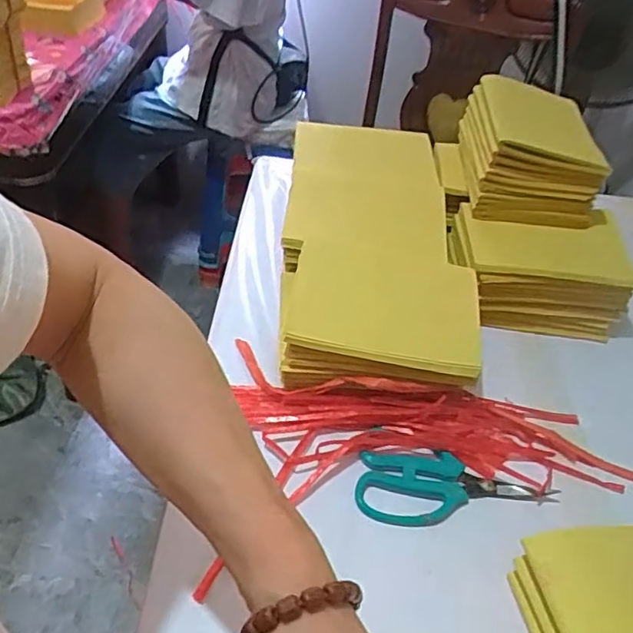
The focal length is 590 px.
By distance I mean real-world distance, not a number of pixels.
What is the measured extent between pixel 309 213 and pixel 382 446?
10.02 inches

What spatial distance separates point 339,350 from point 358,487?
10.8cm

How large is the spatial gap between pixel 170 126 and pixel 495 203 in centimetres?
121.0

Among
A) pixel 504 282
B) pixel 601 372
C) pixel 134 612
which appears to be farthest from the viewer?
pixel 134 612

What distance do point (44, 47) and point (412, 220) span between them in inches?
42.88

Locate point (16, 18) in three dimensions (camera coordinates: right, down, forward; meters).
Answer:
(-0.498, -0.495, 0.982)

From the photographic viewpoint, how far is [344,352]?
1.582 feet

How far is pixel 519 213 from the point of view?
618 millimetres

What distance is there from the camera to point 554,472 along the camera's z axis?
484 millimetres

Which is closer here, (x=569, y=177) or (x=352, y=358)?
(x=352, y=358)

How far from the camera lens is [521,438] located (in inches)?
19.61

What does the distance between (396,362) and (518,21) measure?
1141 mm

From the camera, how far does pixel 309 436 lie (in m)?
0.480

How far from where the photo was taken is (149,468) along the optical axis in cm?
28.3

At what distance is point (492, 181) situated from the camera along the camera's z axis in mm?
599

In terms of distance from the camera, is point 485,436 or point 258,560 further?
point 485,436

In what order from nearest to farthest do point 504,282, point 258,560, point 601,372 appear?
1. point 258,560
2. point 504,282
3. point 601,372

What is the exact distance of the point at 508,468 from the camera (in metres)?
0.478

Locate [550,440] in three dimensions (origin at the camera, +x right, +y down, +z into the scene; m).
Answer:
(0.197, 0.105, 0.499)

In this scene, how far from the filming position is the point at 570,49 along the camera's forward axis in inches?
54.20

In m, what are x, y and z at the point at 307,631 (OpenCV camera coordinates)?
(-0.003, 0.117, 0.221)

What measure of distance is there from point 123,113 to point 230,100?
310 mm

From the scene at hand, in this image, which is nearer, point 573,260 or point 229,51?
point 573,260
